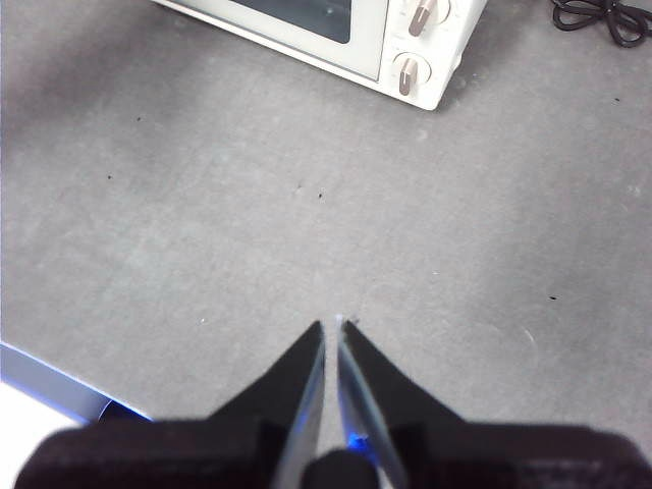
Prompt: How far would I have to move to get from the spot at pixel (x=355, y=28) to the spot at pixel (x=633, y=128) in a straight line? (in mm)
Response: 324 mm

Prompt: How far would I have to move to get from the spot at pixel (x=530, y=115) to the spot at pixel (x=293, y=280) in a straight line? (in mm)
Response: 315 mm

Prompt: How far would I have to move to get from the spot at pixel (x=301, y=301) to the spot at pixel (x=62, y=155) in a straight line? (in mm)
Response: 295 mm

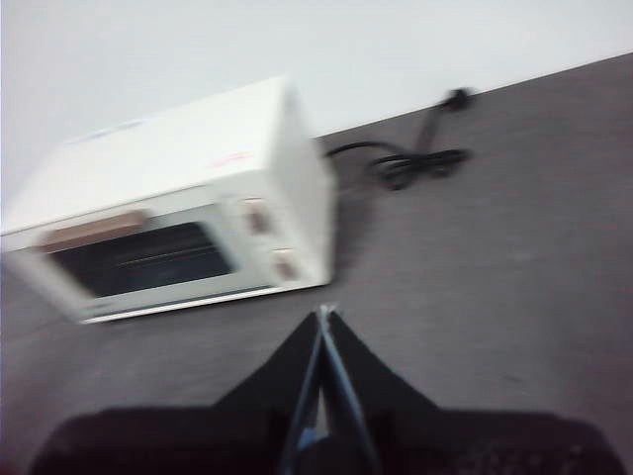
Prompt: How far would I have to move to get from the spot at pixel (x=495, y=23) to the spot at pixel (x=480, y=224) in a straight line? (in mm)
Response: 351 mm

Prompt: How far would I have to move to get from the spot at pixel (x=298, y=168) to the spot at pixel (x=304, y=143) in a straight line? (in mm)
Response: 54 mm

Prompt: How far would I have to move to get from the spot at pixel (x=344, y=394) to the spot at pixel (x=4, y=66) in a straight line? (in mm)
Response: 967 mm

